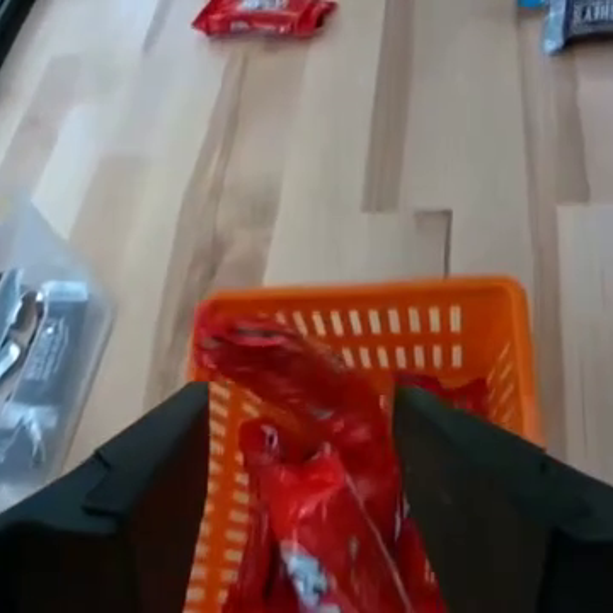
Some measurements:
- Must the jaws be moved left so they line up with the orange bin @ <452, 315>?
- No
- What is the remaining forward travel for the fingers to reach the orange bin @ <452, 315>, in cm? A rough figure will do.
- 9 cm
